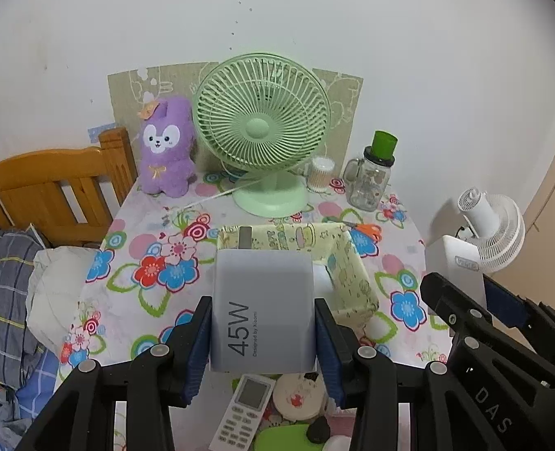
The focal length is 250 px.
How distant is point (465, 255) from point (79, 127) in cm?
78.7

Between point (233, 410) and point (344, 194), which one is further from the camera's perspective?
point (344, 194)

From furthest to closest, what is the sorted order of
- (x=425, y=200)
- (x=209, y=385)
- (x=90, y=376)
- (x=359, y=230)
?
(x=425, y=200)
(x=359, y=230)
(x=209, y=385)
(x=90, y=376)

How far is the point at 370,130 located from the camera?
0.591m

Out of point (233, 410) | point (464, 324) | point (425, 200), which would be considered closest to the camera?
point (464, 324)

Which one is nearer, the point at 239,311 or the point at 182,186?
the point at 239,311

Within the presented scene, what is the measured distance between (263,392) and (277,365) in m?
0.230

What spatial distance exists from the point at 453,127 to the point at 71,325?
1.025 meters

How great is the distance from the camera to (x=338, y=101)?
0.536m

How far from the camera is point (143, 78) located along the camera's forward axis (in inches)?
17.40

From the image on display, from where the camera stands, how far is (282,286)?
10.7 centimetres

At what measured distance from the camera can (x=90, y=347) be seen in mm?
273

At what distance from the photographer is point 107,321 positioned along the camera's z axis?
31.3 centimetres

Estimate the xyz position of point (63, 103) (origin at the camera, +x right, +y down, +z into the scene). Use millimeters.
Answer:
(-547, -331, 418)

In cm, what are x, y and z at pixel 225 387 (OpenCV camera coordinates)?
(-6.7, 21.4, 27.9)

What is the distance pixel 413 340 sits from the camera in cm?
34.8

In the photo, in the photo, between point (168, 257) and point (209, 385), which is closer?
point (209, 385)

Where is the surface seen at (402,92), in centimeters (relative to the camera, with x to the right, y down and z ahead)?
(32.1, -33.7, 51.6)

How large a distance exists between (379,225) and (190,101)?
1.692ft

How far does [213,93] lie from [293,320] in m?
0.340

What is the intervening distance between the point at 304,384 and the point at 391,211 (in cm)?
46.6

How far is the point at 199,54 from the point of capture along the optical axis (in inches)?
16.88

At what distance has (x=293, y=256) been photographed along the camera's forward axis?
11.3 centimetres
